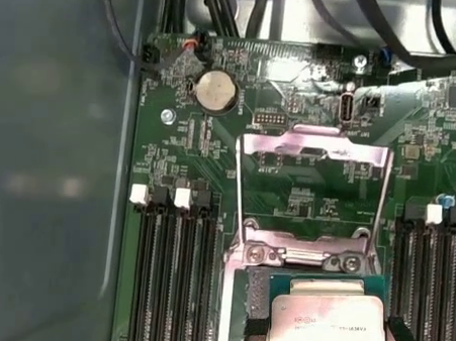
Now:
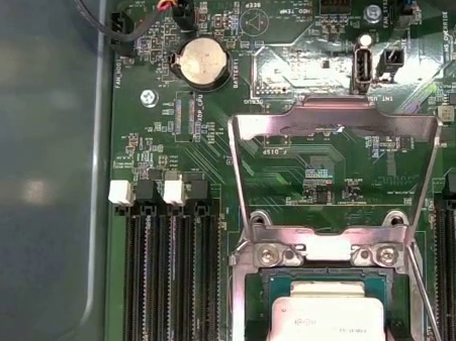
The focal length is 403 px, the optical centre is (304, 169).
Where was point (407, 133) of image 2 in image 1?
[379, 165]
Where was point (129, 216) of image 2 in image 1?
[144, 213]
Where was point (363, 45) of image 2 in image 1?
[347, 91]
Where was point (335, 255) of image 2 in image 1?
[309, 260]
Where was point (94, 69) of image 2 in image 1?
[125, 88]
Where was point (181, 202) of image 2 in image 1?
[188, 206]
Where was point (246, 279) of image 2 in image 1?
[235, 273]
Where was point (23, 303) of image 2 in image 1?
[60, 277]
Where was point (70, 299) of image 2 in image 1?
[91, 277]
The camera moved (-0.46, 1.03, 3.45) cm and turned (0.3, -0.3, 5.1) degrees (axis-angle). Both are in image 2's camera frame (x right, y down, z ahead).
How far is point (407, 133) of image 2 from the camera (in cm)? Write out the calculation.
Same point in image 1: (379, 165)
Lens distortion: small
With the camera's turn undone = (379, 165) rotated by (-0.3, 0.3, -5.1) degrees = (381, 160)
Disparity in y = 160 − 133 = 27 px
Pixels from centre = 160 − 169 = -9 px
Depth = (focal length × move down − pixels from centre × move ahead) / disparity = (403 × 1.03 − (-9) × 3.45) / 27 = (415.09 − (-31.05)) / 27 = 446.14 / 27 = 16.5 cm
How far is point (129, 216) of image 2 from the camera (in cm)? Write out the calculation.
Same point in image 1: (144, 213)
Lens distortion: small
With the camera's turn undone = (144, 213) rotated by (-0.3, 0.3, -5.1) degrees = (151, 229)
Disparity in x = 151 − 129 = 22 px
Pixels from centre = 151 − 304 = -153 px
Depth = (focal length × move right − pixels from centre × move ahead) / disparity = (403 × (-0.46) − (-153) × 3.45) / 22 = (-185.38 − (-527.85)) / 22 = 342.47 / 22 = 15.6 cm
